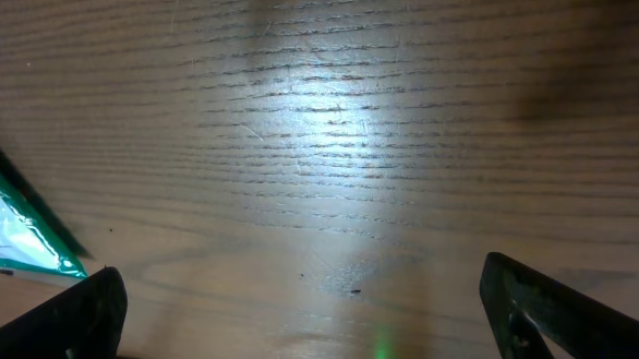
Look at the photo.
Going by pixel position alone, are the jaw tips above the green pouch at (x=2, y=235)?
No.

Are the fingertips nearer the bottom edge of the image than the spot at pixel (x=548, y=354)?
No.

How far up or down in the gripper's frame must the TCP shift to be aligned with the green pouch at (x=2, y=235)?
Move 51 millimetres down.

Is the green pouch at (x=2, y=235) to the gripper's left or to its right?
Pretty sure it's left.

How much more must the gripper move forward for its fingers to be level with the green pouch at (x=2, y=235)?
That'd be 92 millimetres.

